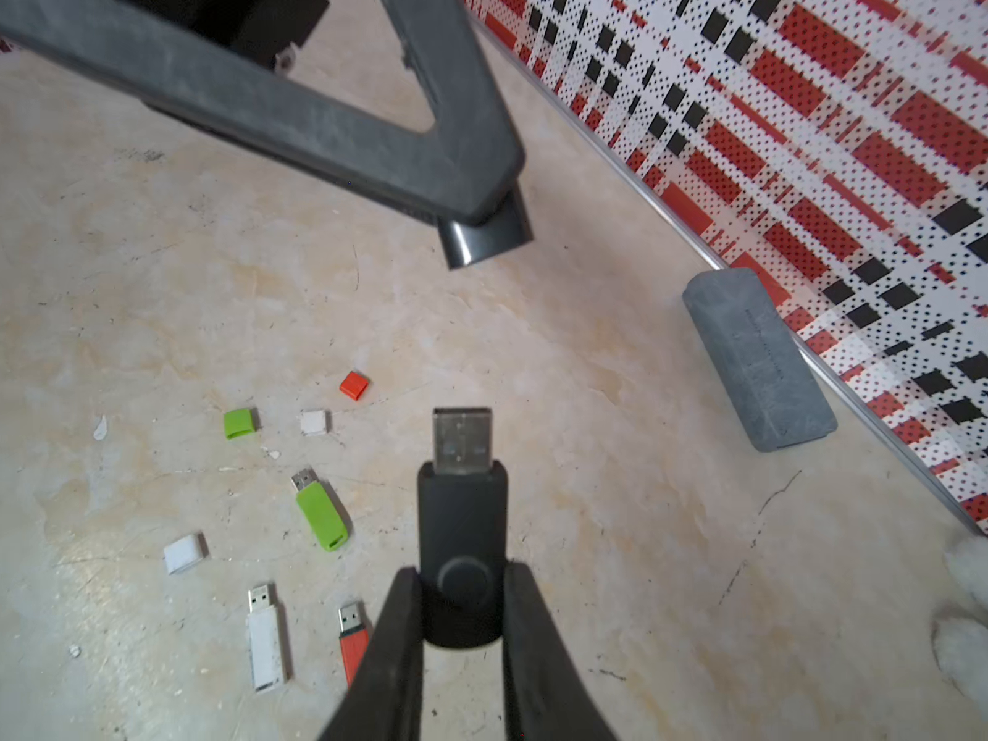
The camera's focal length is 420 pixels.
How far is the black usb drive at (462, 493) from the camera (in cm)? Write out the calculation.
Real size ~ 5.0 cm
Edge pixels: (462, 408), (462, 648)
Size in pixels = 648 - 408 = 240 px
Distance from the camera = focal length * real size / size in pixels = 420 * 5.0 / 240 = 8.8 cm
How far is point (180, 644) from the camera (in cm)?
24.9
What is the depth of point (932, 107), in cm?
31.6
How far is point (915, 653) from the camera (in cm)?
31.5
